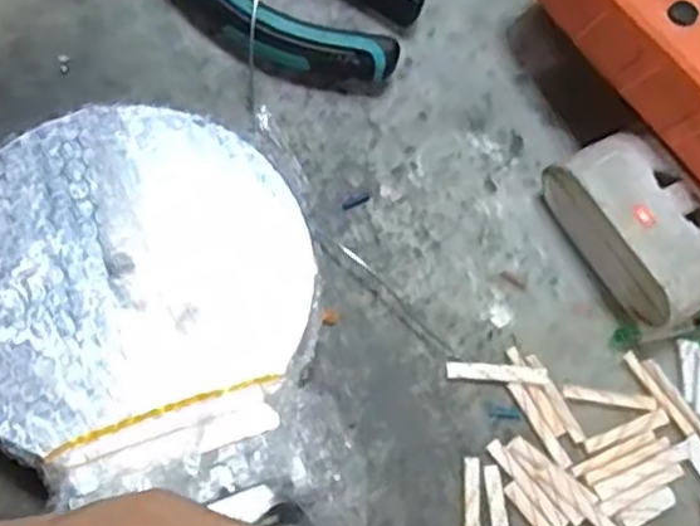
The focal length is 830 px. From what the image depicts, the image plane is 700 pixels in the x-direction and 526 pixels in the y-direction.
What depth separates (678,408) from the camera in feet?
0.93

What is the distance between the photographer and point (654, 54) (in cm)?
26.6

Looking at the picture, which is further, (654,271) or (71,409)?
(654,271)

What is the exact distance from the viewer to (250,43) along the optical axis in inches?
11.50

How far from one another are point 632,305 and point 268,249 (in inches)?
4.77

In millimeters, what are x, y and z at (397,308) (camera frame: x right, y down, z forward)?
(15, 15, 281)

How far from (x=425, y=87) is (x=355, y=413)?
0.12 metres

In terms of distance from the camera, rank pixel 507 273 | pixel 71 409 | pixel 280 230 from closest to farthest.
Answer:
pixel 71 409 → pixel 280 230 → pixel 507 273

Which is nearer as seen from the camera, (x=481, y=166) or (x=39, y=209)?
(x=39, y=209)

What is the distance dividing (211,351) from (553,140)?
15.3 centimetres

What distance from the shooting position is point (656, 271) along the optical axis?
0.878 ft

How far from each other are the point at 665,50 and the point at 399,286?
110 millimetres

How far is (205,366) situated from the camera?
235mm

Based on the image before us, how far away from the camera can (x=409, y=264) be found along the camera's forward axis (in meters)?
0.29

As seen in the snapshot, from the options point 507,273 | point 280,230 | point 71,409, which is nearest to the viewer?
point 71,409

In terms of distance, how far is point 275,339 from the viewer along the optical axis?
24.2cm

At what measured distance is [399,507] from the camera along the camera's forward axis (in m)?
0.26

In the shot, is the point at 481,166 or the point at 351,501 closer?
the point at 351,501

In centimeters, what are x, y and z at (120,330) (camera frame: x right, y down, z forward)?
(-6.8, 2.0, 23.8)

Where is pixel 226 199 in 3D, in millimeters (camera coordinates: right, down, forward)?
(-40, -20, 261)

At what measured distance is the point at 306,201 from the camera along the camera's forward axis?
0.27 meters

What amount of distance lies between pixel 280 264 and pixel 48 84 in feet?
0.37

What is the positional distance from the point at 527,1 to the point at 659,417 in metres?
0.16
